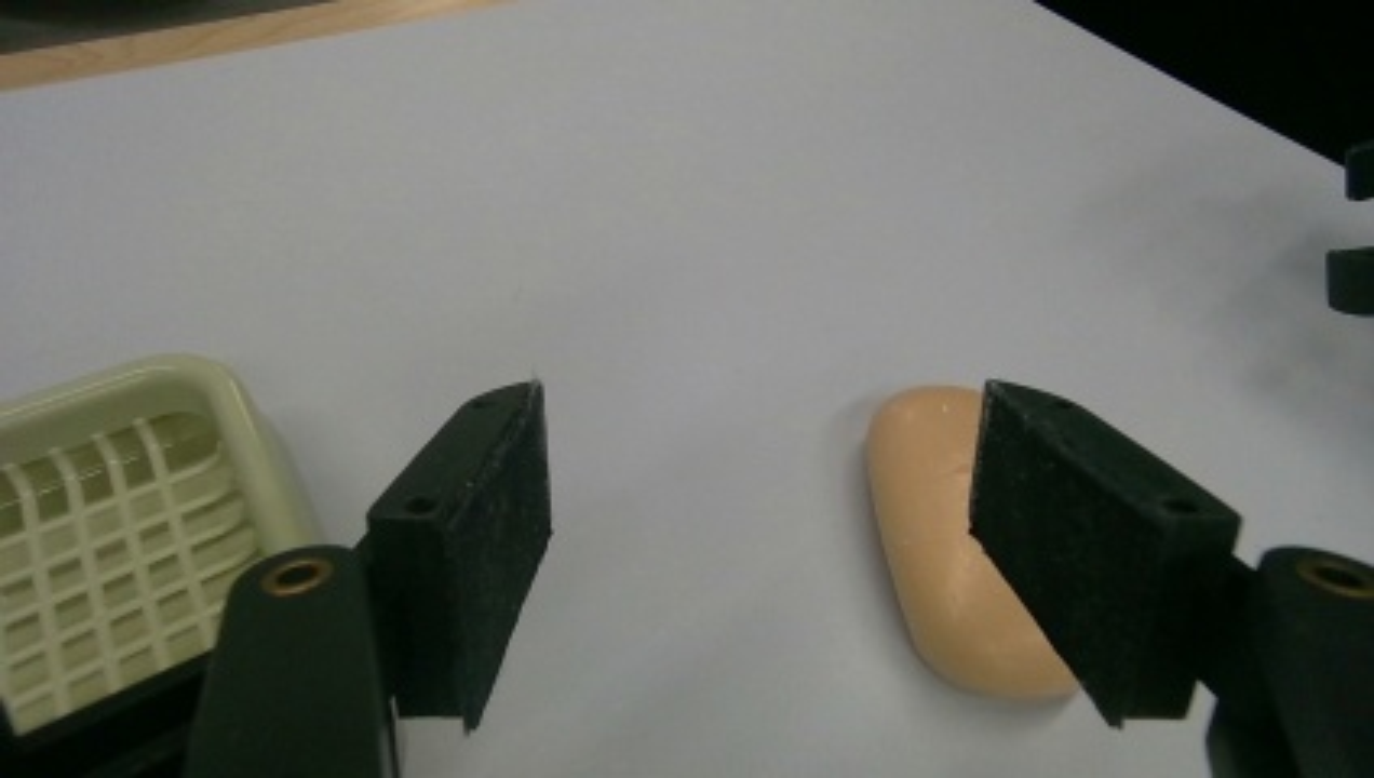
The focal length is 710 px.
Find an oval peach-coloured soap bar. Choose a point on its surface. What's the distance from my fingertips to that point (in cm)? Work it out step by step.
Where the fingertips would meet: at (747, 436), depth ≈ 11.4 cm
Oval peach-coloured soap bar: at (980, 640), depth ≈ 17.0 cm
Forward = object depth − fingertip depth = 17.0 − 11.4 = 5.6 cm
Right of the fingertips ≈ 6.1 cm
Down from the fingertips ≈ 5.3 cm
Total distance = √(forward² + right² + down²) = √(5.6² + 6.1² + 5.3²) = 9.8 cm
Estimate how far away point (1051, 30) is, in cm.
43.5
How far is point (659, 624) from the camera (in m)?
0.183
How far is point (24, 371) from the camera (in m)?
0.206
